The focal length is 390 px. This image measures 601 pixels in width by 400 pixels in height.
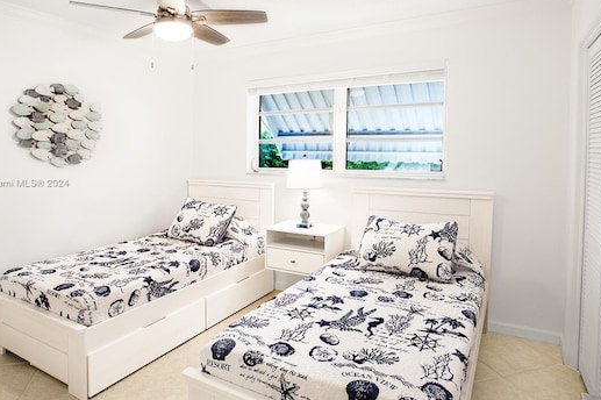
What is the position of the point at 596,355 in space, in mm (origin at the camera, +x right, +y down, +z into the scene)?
(1590, 830, 2161)

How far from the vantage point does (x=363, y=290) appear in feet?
7.75

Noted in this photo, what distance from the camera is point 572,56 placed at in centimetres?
263

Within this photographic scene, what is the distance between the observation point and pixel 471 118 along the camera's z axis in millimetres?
3026

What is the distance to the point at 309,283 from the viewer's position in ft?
8.12

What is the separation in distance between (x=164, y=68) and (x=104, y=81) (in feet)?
2.45

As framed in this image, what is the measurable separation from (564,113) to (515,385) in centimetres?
183

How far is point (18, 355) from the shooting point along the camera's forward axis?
2539 millimetres

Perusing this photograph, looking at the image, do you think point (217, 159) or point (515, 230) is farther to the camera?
point (217, 159)

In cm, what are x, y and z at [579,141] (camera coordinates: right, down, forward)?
(176, -37, 249)

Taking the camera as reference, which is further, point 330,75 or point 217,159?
point 217,159

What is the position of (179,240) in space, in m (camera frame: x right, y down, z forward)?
(-1.10, 0.36, 3.52)

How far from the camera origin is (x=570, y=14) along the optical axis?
2.66m

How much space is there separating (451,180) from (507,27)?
1196mm

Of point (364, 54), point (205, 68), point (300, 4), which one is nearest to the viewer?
point (300, 4)

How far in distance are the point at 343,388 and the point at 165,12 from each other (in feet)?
7.18

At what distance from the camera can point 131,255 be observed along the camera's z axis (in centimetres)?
303

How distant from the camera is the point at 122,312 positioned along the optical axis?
7.75 feet

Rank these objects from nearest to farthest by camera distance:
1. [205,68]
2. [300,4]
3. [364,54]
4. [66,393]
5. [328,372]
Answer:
[328,372] → [66,393] → [300,4] → [364,54] → [205,68]

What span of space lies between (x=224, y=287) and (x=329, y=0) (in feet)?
7.75

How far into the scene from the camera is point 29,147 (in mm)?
2869

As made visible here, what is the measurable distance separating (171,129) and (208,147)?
16.8 inches

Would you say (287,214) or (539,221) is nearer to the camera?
(539,221)
